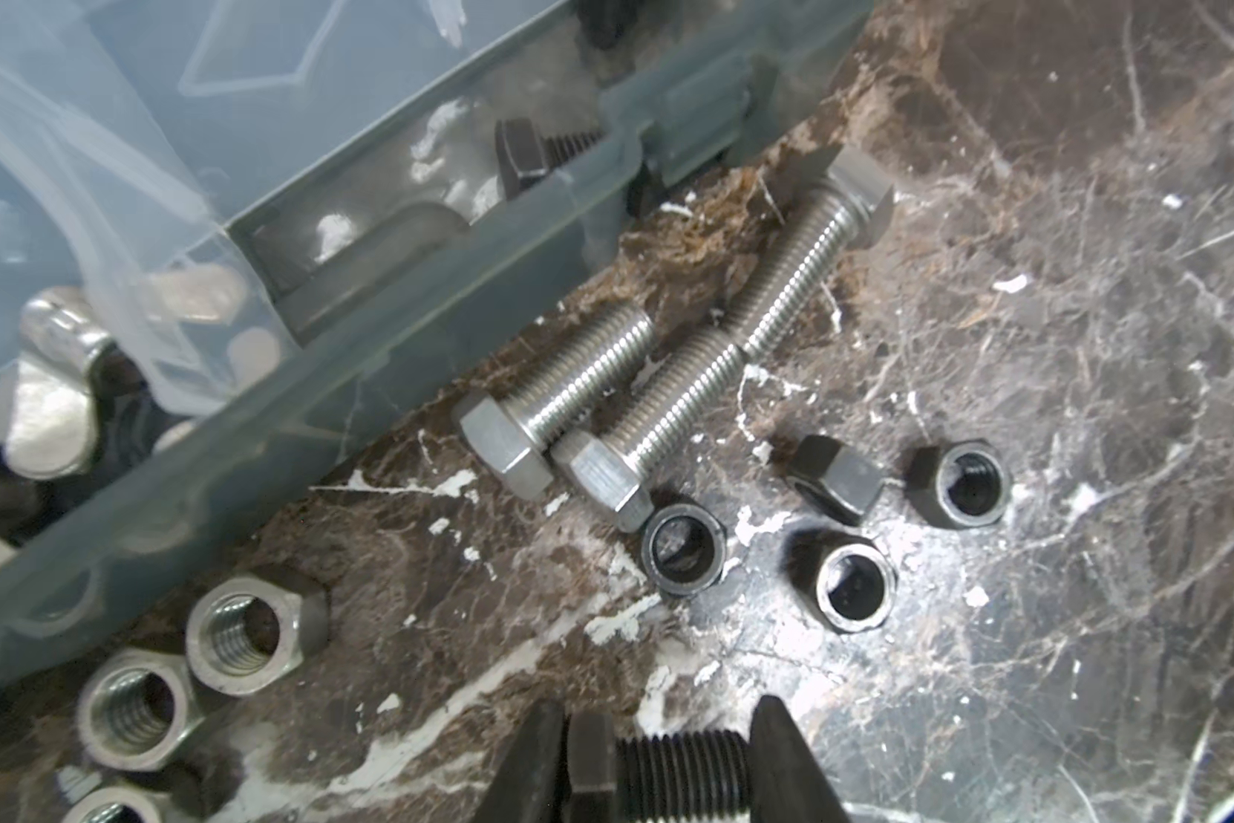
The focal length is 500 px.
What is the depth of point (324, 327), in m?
0.125
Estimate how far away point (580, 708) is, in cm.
12.7
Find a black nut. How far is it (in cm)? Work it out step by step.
Location: (835, 475)
Edges: (797, 452), (873, 503)
Apparent span = √((873 − 797)² + (503 − 452)²) = 92 px
Actual span ≈ 2.0 cm
Depth = focal length × actual span ÷ apparent span = 500 × 2.0 ÷ 92 = 10.9 cm
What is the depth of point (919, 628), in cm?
13.4
